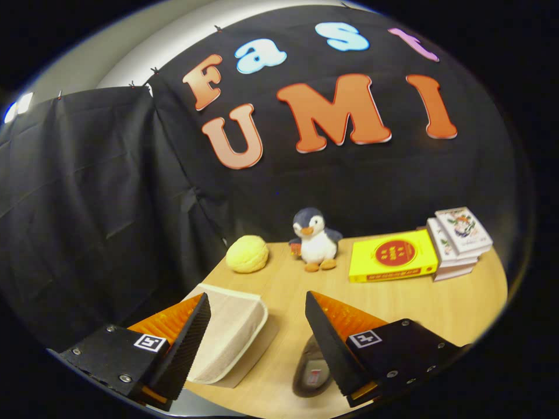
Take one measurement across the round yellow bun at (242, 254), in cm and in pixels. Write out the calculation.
Actual span: about 15.0 cm
Edges: (226, 254), (268, 254)
Span in pixels = 268 - 226 = 42 px
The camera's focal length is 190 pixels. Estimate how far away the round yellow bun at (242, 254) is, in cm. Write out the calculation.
Distance from the camera = focal length * actual span / span in pixels = 190 * 15.0 / 42 = 67.9 cm
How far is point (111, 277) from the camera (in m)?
0.63
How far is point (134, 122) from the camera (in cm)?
79.9
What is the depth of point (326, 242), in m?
0.58
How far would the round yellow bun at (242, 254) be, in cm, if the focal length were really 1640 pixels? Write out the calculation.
Distance from the camera = focal length * actual span / span in pixels = 1640 * 15.0 / 42 = 585.7 cm
